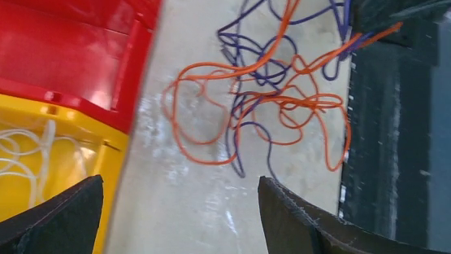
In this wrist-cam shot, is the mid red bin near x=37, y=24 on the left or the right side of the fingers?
left
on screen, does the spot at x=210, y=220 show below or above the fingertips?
below
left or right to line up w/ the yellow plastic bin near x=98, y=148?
left
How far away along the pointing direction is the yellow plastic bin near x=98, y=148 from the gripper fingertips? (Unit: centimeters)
8.8
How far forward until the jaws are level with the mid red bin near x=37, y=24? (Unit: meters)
0.214
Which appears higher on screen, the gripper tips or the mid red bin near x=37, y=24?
the mid red bin near x=37, y=24
